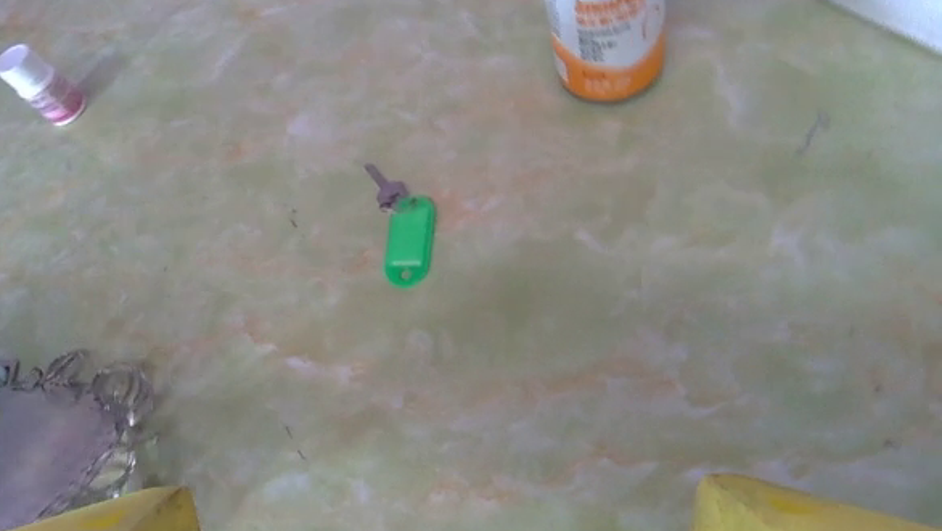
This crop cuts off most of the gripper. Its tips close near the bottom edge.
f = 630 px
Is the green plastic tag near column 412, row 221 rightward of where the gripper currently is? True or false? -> false
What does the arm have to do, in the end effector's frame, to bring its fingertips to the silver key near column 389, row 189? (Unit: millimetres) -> left: 24mm; down: 28mm; forward: 243mm
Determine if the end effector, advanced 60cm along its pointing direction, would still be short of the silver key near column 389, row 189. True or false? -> false
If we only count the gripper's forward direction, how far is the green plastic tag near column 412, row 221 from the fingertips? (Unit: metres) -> around 0.219m
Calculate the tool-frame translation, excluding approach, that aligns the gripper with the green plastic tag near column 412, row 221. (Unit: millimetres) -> left: 12mm; down: 37mm
